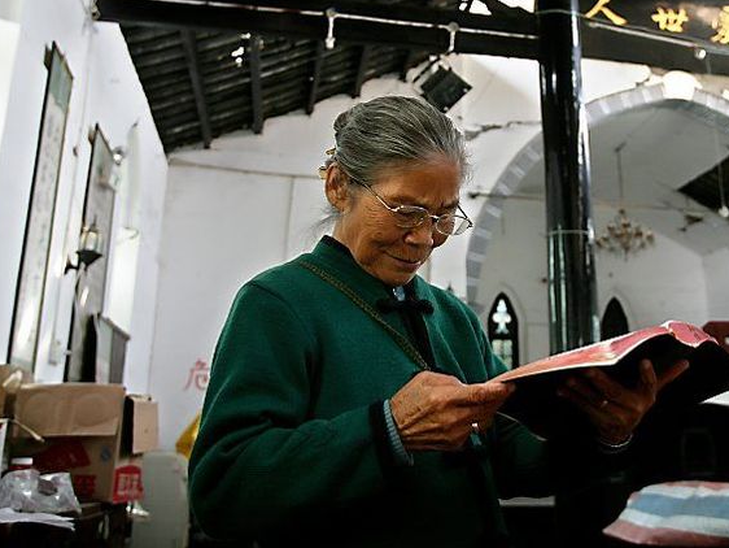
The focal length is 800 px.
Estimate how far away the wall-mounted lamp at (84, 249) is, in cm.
519.9
